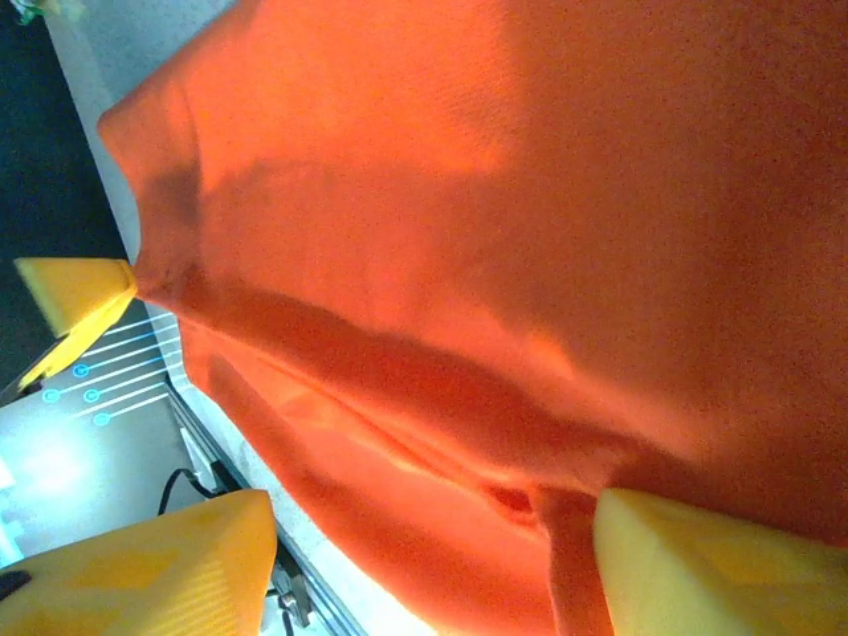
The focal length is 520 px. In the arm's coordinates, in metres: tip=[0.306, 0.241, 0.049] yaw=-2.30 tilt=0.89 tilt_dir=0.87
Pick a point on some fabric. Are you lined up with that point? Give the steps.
Fabric: pixel (496, 261)
Going straight down, the gripper lands at: (550, 439)
Error right in the picture ≈ -0.020 m
Error up in the picture ≈ 0.034 m
Picture right, in the arm's axes = (cos(yaw), sin(yaw)) = (cos(-2.30), sin(-2.30)) = (-0.666, -0.746)
Picture up, in the arm's axes = (-sin(yaw), cos(yaw)) = (0.746, -0.666)
Move = error right * picture right + error up * picture up = -0.020 * (-0.666, -0.746) + 0.034 * (0.746, -0.666) = (0.039, -0.008) m
Goal = tip + move = (0.306, 0.241) + (0.039, -0.008) = (0.345, 0.233) m
Distance to move = sqrt(0.039^2 + (-0.008)^2) = 0.040 m
Lined up (within 0.02 m)? 0.040 >= 0.02, so no
